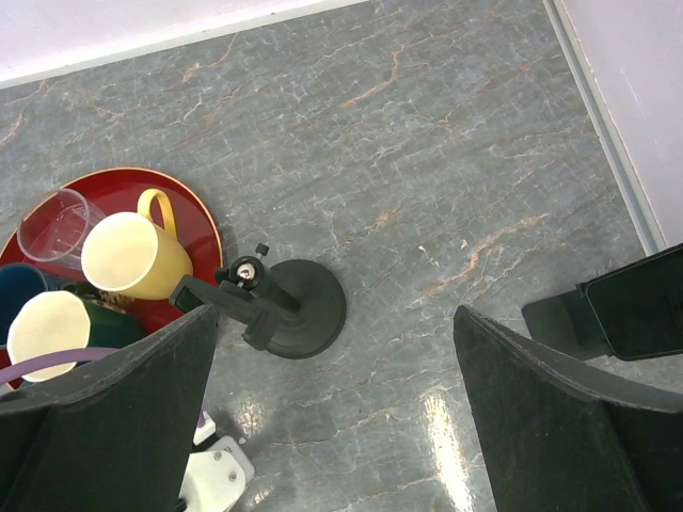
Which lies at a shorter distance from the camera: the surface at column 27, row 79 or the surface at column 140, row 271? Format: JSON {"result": "surface at column 140, row 271"}
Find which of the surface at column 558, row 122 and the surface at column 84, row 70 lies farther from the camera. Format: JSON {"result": "surface at column 84, row 70"}
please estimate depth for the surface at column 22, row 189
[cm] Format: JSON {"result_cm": 57.5}
